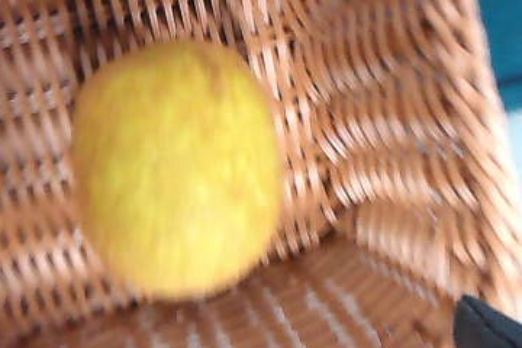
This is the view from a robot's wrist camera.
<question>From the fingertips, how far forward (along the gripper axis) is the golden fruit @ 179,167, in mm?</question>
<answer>49 mm</answer>
